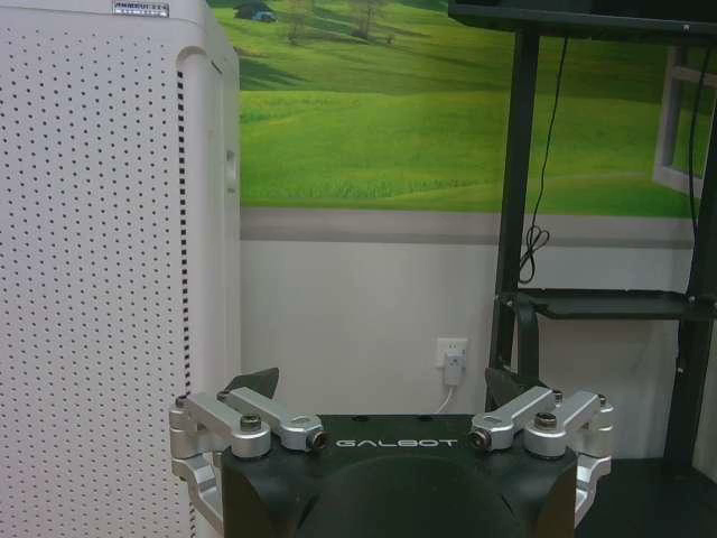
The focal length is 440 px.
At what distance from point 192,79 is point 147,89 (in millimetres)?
59

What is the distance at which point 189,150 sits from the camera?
1.983ft

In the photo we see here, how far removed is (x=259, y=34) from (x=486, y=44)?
56.2cm

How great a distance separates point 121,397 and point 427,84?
0.956m

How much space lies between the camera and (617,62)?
1120 millimetres

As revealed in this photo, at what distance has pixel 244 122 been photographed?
3.593ft

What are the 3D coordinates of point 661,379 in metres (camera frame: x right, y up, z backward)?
(0.877, -0.306, -1.270)

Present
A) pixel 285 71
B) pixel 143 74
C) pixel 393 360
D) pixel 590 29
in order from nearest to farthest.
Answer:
pixel 143 74 → pixel 590 29 → pixel 285 71 → pixel 393 360

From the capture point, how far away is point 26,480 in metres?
0.649

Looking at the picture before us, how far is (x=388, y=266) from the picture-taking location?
117.2 centimetres

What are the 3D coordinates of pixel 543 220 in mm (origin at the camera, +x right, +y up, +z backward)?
(492, 144, -1175)

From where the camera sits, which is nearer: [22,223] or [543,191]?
[22,223]

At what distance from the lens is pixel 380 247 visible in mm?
1163

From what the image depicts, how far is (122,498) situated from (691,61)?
5.173 feet

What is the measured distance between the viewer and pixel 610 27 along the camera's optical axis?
2.859ft

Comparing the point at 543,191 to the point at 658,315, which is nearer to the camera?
the point at 658,315

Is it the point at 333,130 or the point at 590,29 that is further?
the point at 333,130

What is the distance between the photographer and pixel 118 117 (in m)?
0.582

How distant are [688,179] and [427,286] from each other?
75.6cm

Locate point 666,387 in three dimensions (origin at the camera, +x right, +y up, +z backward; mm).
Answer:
(893, -330, -1274)

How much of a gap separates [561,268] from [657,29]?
1.887 feet

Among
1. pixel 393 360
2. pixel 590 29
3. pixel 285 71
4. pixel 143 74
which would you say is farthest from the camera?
pixel 393 360

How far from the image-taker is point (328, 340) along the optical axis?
119.5cm
